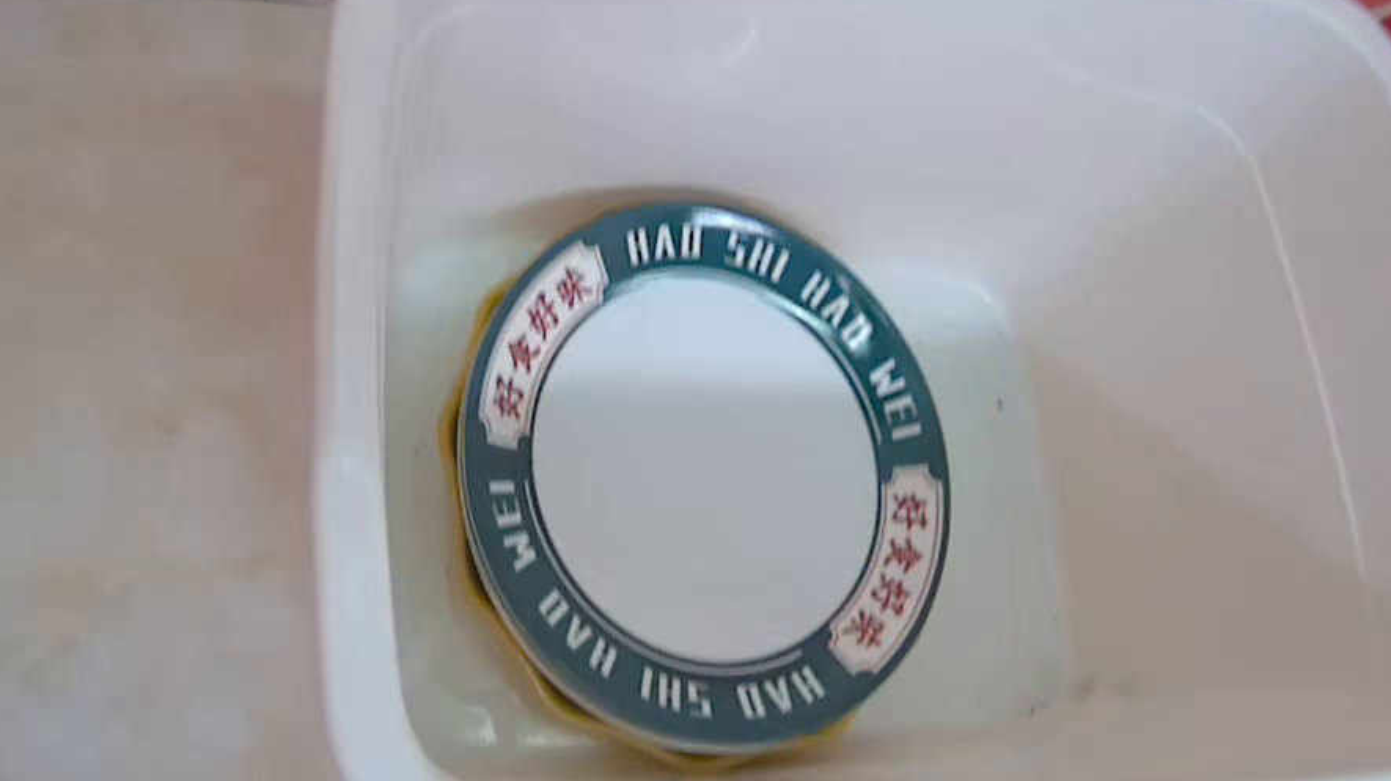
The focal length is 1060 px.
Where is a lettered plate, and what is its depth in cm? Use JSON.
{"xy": [698, 443], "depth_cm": 41.7}
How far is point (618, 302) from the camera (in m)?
0.395
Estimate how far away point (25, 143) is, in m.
0.382
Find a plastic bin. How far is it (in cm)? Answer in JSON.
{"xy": [1107, 142], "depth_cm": 38.7}
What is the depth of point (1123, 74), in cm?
35.4
